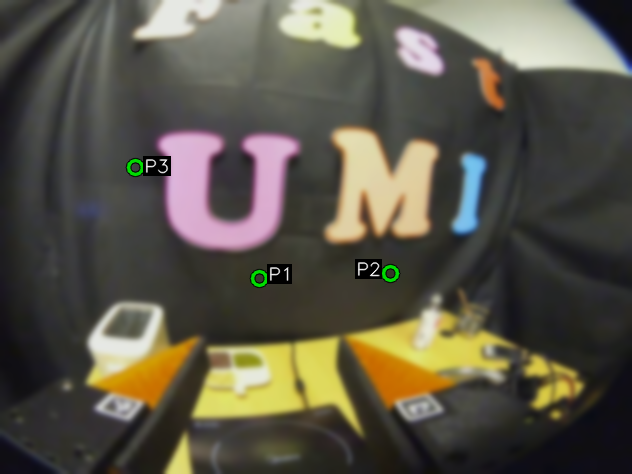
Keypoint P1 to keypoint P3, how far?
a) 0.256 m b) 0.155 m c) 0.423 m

c

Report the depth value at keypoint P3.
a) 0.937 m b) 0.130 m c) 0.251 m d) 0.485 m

d

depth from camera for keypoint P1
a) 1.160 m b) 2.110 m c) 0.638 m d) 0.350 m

c

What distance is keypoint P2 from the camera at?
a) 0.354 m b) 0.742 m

b

